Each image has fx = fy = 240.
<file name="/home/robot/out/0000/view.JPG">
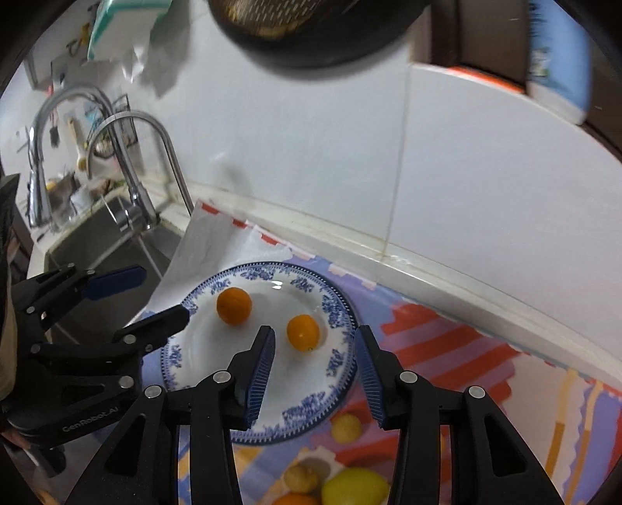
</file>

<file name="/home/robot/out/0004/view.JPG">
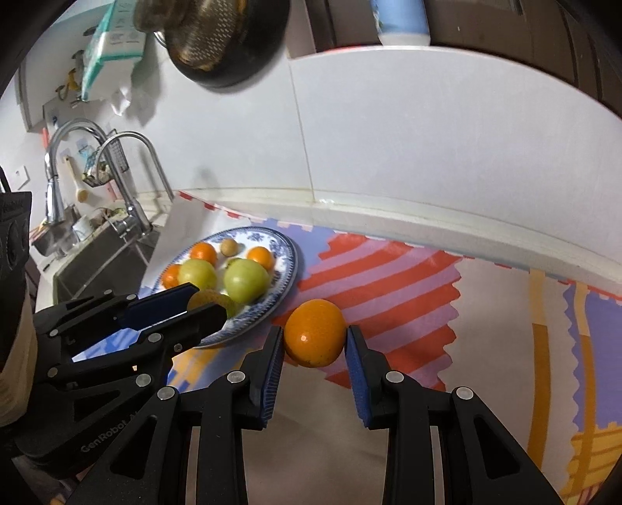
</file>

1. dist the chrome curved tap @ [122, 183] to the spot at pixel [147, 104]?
206 mm
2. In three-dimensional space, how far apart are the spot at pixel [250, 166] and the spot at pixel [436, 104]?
280 mm
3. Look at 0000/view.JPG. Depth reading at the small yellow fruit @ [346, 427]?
163 mm
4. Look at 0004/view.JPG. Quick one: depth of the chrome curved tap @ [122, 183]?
426 mm
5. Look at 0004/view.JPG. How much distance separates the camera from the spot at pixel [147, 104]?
336 mm
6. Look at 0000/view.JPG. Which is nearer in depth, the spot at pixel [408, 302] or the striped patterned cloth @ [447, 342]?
The striped patterned cloth @ [447, 342]
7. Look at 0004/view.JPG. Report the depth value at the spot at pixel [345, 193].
303 mm
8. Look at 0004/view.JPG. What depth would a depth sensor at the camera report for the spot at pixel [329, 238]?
325 mm
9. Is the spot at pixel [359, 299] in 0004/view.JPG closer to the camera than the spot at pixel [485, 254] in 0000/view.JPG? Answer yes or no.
No
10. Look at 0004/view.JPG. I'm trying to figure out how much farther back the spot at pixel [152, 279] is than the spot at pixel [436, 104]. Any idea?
172 mm
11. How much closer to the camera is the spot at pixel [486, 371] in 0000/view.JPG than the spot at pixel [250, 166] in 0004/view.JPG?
151 mm
